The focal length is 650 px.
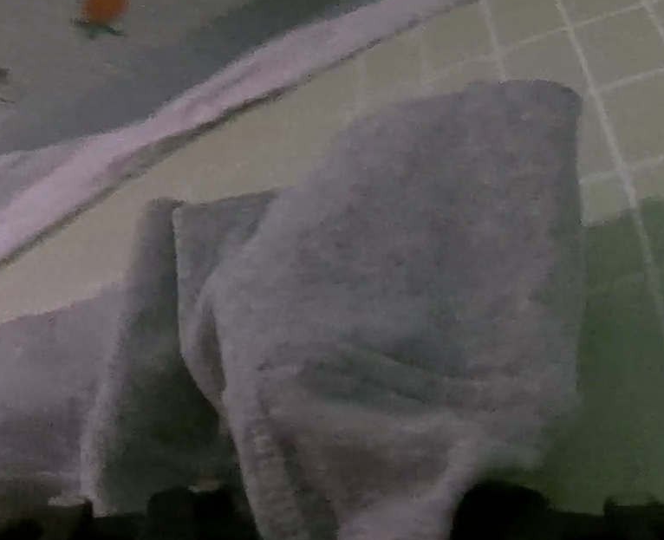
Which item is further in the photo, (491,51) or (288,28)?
(288,28)

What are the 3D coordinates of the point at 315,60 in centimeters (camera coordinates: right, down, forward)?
(-1.0, -12.4, 36.5)

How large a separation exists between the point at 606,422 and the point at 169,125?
1.111 ft

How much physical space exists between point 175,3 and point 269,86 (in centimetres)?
8.3

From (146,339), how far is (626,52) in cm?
22.3

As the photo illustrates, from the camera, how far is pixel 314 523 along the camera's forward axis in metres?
0.095

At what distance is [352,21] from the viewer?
360mm

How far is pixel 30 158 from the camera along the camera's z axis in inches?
19.95

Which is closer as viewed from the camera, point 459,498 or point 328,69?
point 459,498

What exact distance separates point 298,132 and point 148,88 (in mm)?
160

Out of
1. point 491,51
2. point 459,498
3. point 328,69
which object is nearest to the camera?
point 459,498

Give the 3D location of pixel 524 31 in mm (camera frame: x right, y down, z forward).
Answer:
(91, -115, 284)

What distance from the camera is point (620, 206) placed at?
0.692 ft

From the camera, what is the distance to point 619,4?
260mm

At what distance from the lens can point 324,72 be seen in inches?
14.03

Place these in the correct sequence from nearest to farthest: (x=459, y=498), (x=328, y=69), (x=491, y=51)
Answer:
(x=459, y=498)
(x=491, y=51)
(x=328, y=69)

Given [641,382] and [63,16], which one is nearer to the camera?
[641,382]

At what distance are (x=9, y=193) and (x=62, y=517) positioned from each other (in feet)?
1.695

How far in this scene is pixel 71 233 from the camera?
43.8 cm

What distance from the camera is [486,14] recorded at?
1.003ft

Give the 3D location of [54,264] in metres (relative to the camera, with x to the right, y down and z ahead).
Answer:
(-0.198, -0.005, 0.429)

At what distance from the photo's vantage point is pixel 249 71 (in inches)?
15.02

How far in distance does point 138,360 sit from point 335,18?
0.283 meters
